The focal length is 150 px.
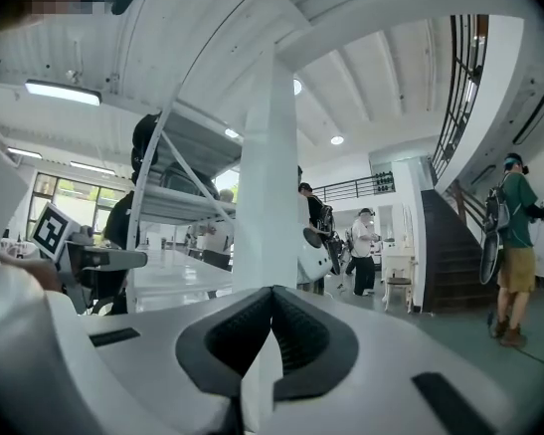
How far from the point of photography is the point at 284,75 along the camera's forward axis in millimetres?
836

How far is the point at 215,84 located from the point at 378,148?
21.247ft

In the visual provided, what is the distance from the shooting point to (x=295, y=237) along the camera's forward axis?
750 mm

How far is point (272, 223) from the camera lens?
0.64 metres

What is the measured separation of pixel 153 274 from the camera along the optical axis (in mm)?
653

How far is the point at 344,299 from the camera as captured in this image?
222.5 centimetres

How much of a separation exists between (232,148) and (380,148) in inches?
264.34

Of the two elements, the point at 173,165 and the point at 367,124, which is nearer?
the point at 173,165

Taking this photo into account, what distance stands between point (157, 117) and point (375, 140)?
7.31 m

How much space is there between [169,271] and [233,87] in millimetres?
1734

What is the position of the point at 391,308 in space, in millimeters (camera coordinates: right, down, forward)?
(1711, 1333, 1643)

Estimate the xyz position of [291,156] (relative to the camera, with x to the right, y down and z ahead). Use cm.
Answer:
(11.0, -33.6, 78.6)

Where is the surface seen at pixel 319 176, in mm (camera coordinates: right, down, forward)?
(2267, -1925, 6754)

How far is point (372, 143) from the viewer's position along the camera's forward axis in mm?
5240

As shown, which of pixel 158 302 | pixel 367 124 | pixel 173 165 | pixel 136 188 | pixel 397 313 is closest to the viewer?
pixel 136 188

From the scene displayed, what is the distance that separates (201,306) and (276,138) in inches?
30.24

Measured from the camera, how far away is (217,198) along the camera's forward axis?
0.98 m

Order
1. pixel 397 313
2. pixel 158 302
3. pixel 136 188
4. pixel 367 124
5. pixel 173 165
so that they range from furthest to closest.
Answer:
pixel 367 124 > pixel 397 313 > pixel 158 302 > pixel 173 165 > pixel 136 188

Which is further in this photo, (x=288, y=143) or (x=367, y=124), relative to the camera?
(x=367, y=124)

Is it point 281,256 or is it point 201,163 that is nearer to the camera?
point 281,256

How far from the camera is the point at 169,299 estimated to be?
1.17 m

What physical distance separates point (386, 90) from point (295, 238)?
634.5 centimetres

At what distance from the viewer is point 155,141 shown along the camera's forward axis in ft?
1.59
